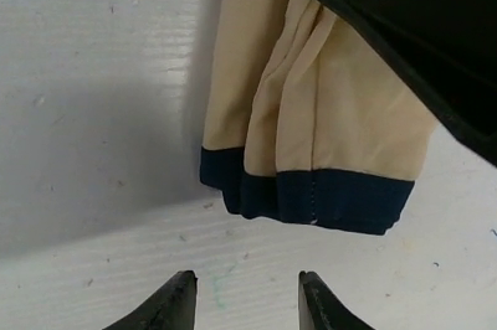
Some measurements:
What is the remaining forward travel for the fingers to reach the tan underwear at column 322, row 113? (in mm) 31 millimeters.
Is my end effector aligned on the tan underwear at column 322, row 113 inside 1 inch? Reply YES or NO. NO.
